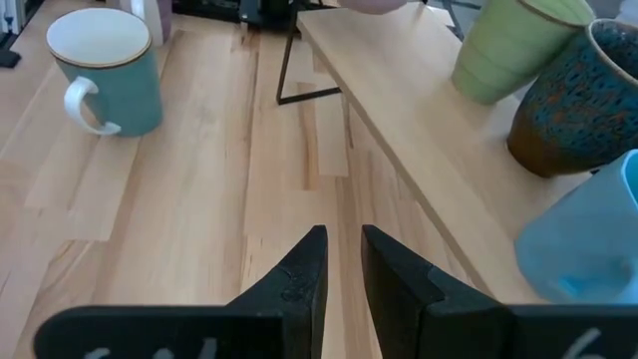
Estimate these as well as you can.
Q: How distant is point [597, 234] from point [241, 50]?
A. 20 inches B. 14 inches
A: A.
Q: How far does the camera sit from point [252, 219]?
A. 10 inches B. 22 inches C. 7 inches D. 15 inches
A: D.
Q: please estimate depth for point [241, 50]
A. 12 inches B. 21 inches
A: B.
